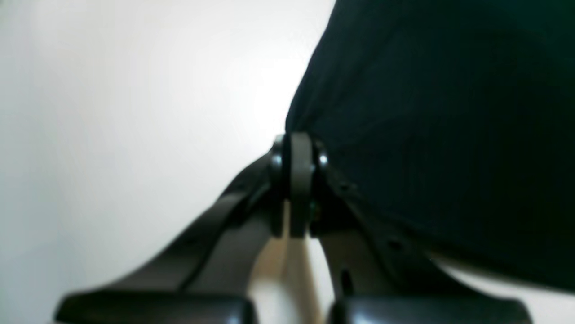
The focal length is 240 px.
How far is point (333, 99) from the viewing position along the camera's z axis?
172 millimetres

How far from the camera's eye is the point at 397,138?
0.17 meters

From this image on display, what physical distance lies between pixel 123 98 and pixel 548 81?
1.052 ft

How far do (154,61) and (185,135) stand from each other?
68 mm

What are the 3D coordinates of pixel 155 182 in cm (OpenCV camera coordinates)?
(-9.8, 1.2, 17.4)

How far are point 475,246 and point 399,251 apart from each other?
0.14 metres

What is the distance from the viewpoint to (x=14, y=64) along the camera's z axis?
188mm

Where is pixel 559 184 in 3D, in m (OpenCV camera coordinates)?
(0.182, 0.014, 0.163)

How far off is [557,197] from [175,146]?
0.882ft

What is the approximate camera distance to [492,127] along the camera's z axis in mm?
172

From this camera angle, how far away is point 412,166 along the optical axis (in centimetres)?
16.5

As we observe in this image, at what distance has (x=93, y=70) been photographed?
0.19 meters

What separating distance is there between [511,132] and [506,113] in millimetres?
15

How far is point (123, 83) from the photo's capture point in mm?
190

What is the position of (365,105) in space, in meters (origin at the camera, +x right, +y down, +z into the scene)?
(0.052, -0.042, 0.173)

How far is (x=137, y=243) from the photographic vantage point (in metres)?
0.16

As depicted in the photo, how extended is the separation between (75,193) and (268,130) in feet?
0.48

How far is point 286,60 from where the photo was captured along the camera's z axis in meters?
0.20
